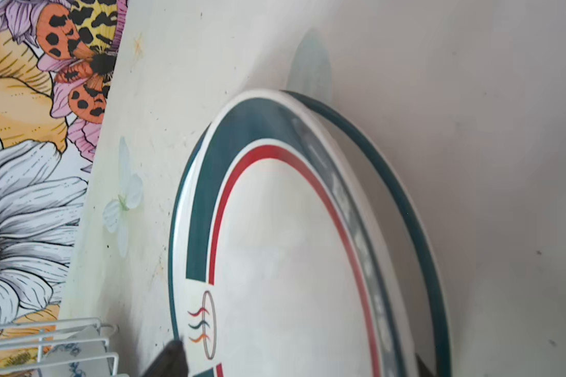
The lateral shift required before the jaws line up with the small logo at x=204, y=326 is 44 mm left.
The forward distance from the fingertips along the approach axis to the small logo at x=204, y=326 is 75 mm.
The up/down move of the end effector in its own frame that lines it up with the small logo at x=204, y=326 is 79 mm down.
